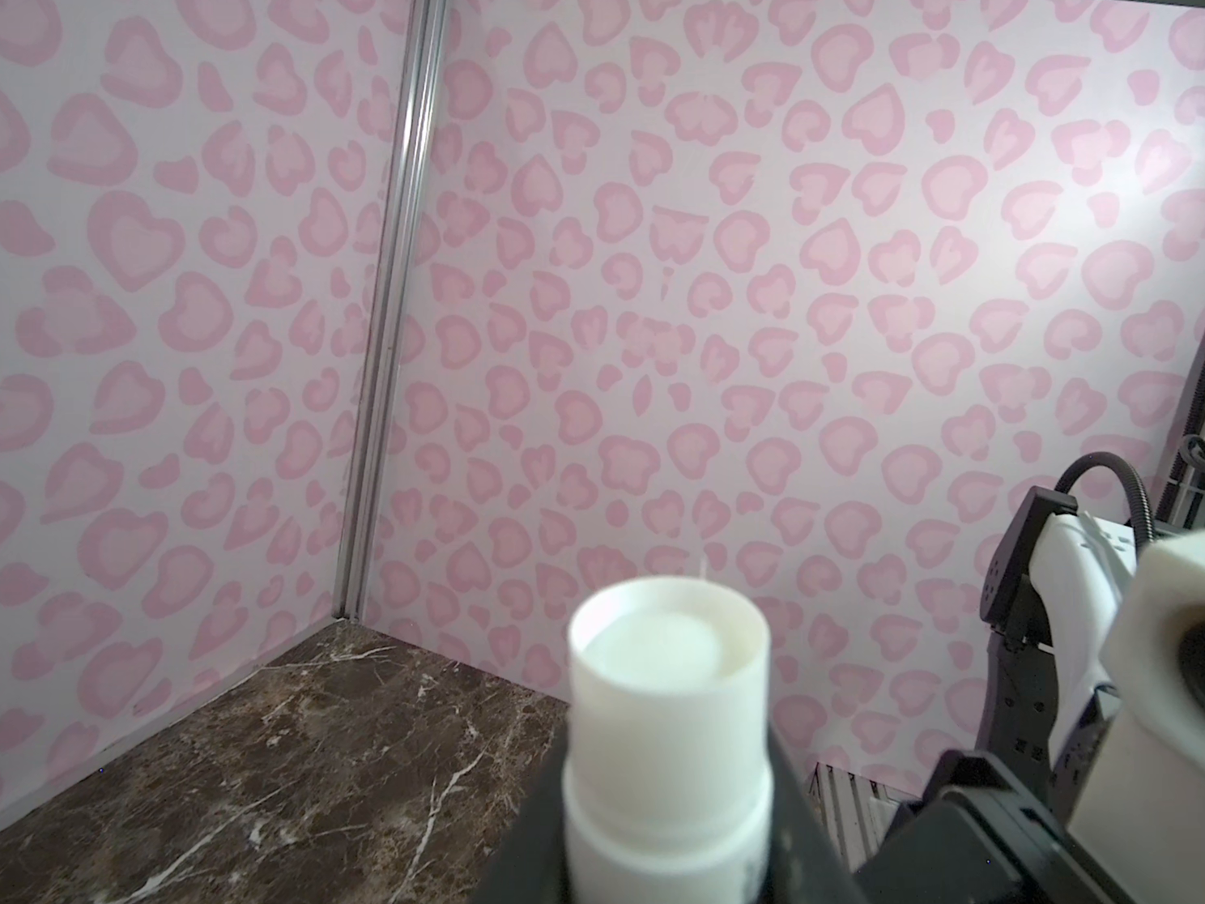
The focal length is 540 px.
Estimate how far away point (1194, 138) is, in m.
0.597
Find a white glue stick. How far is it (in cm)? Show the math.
Position in the image: (669, 789)
Opposite edges: (569, 746), (766, 746)
Size in the image = 766 − 569 = 197 px
True size ≈ 2.3 cm
Depth = focal length × true size ÷ size in the image = 540 × 2.3 ÷ 197 = 6.3 cm
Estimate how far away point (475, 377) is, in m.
0.782
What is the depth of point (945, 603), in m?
0.706
